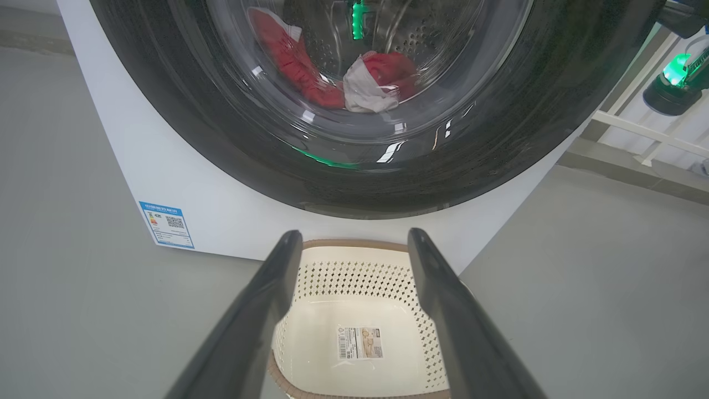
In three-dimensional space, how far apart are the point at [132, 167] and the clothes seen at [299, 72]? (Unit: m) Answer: About 0.275 metres.
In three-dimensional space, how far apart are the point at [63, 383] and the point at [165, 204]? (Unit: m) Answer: About 0.277 metres.
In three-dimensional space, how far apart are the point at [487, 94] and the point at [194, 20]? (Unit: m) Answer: About 0.299 metres.
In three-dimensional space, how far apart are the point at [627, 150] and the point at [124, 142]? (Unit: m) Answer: About 1.726 metres.
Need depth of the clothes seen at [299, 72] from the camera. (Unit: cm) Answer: I'd say 35.2 centimetres.
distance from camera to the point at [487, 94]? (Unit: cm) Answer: About 27.6 centimetres from the camera.
